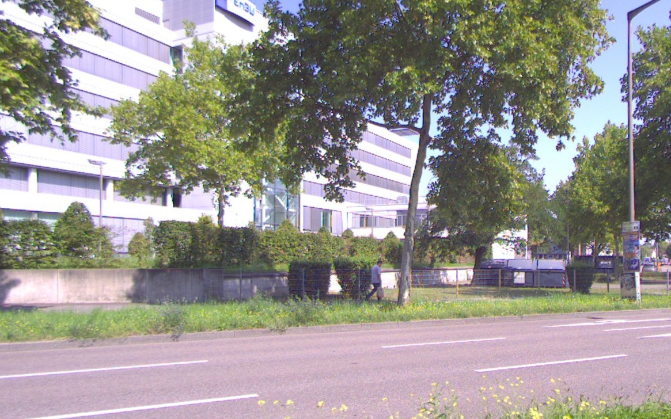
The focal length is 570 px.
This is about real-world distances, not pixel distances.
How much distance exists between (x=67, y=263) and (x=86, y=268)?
62cm

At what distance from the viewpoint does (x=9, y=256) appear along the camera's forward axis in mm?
20802

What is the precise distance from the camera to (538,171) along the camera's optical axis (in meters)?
35.2

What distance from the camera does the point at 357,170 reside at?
18460 mm

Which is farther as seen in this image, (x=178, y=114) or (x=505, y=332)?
(x=178, y=114)

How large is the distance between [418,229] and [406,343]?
27.9 m

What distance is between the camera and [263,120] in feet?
56.1

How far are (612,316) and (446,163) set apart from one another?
7.42m

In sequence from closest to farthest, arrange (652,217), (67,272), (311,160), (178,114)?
(311,160)
(67,272)
(178,114)
(652,217)

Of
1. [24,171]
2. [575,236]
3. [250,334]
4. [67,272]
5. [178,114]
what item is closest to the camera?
[250,334]

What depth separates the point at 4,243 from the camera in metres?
20.7

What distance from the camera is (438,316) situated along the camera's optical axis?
1437cm

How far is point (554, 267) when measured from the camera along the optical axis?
1509 inches

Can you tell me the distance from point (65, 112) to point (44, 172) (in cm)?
4517

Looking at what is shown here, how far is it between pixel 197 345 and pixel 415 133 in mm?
9278

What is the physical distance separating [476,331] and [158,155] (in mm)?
32509

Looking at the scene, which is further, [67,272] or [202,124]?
[202,124]

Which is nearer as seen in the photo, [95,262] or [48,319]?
[48,319]

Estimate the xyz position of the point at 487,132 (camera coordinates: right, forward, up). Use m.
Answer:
(4.82, 17.67, 2.35)

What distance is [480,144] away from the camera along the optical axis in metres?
17.9

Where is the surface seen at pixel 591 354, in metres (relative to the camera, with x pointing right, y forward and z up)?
(3.87, 8.12, -2.11)

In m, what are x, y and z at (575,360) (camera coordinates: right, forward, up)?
(3.40, 7.64, -2.05)

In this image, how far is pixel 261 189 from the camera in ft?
135
